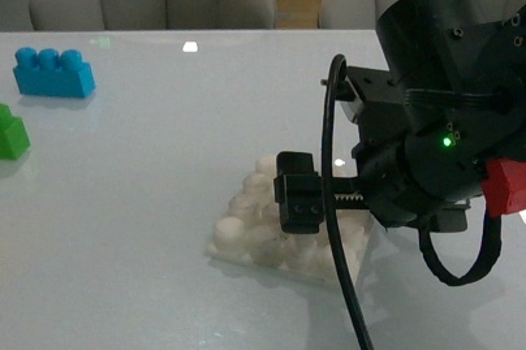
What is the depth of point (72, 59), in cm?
64.6
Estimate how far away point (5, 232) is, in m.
0.467
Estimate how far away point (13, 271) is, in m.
0.450
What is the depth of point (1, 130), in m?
0.535
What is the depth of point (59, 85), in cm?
65.0
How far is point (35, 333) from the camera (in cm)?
41.7
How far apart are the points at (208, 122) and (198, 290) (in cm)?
24.1
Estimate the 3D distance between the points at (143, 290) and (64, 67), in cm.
35.5
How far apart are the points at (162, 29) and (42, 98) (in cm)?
46.0
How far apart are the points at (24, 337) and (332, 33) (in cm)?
68.4
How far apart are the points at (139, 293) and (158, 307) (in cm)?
2.5
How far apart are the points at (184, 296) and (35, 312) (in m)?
0.121
